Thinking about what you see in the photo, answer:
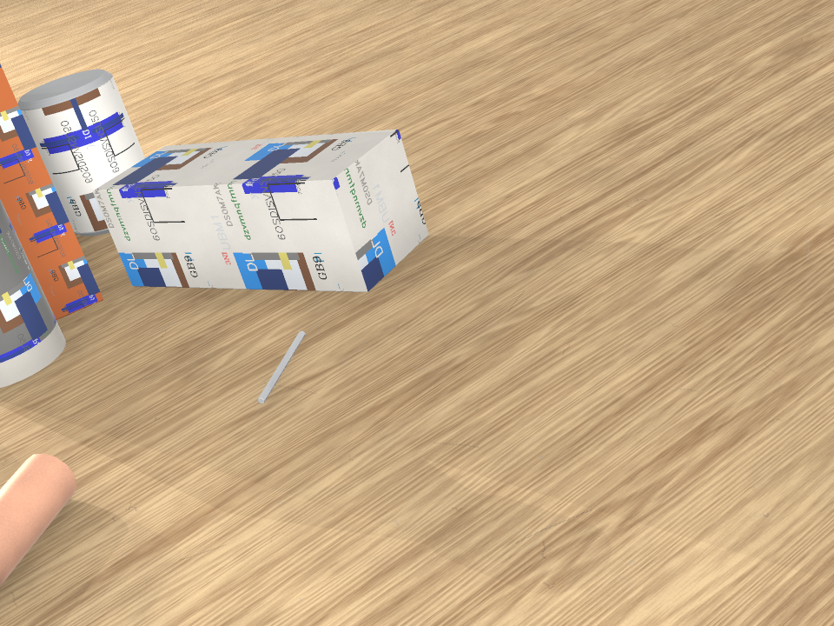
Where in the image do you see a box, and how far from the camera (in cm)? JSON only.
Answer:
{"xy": [267, 213], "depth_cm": 65.8}

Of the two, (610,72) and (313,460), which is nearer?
(313,460)

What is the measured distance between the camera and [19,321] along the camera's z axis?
0.663 metres

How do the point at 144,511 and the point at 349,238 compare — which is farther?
the point at 349,238

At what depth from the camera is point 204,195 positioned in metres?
0.676

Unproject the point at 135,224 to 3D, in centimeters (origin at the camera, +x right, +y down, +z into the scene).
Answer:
(-17.9, -5.6, 72.3)

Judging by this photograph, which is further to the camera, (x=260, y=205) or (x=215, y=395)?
(x=260, y=205)

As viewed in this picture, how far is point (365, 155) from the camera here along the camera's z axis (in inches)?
25.34

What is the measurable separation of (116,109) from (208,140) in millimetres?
183

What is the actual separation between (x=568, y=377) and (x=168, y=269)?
0.320 m

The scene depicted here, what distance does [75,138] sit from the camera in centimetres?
83.6

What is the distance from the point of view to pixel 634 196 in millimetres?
669

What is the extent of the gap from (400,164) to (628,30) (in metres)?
0.396

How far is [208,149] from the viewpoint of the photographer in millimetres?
741

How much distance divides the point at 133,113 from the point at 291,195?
0.631 metres

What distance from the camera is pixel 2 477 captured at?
0.572 meters

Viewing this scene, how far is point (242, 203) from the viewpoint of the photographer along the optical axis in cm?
66.3

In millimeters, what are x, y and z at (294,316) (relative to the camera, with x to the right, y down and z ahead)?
(-70, 2, 649)
